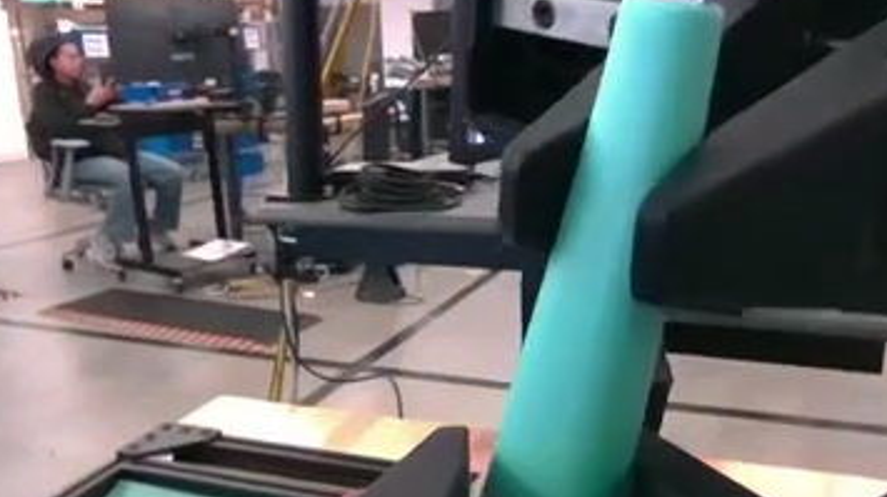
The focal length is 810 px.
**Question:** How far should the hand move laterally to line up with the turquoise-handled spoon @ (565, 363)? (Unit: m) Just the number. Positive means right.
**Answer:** 0.001

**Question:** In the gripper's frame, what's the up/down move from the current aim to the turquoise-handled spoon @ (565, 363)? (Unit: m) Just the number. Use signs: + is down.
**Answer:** -0.019

